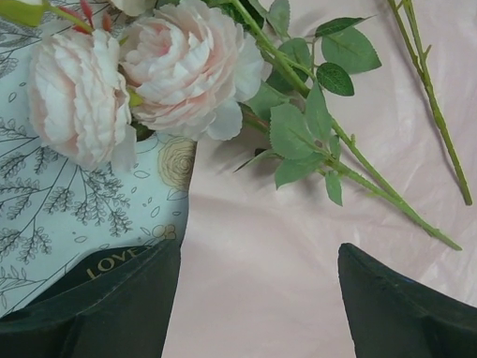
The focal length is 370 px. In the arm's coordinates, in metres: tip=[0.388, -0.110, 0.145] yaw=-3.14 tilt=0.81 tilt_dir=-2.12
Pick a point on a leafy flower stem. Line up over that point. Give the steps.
Leafy flower stem: at (419, 55)
Where the gripper would land: (172, 196)
Offset right in the picture ~ 0.218 m
Offset up in the picture ~ 0.110 m
Picture right, in the arm's axes = (cos(yaw), sin(yaw)) = (cos(-3.14), sin(-3.14)) = (-1.000, -0.002)
Picture up, in the arm's axes = (-sin(yaw), cos(yaw)) = (0.002, -1.000)
Move = offset right * picture right + offset up * picture up = 0.218 * (-1.000, -0.002) + 0.110 * (0.002, -1.000) = (-0.218, -0.110) m
Goal = tip + move = (0.388, -0.110) + (-0.218, -0.110) = (0.170, -0.220) m
Distance to move = sqrt((-0.218)**2 + (-0.110)**2) = 0.244 m
Lined up before the move (within 0.02 m)? 0.244 >= 0.02, so no
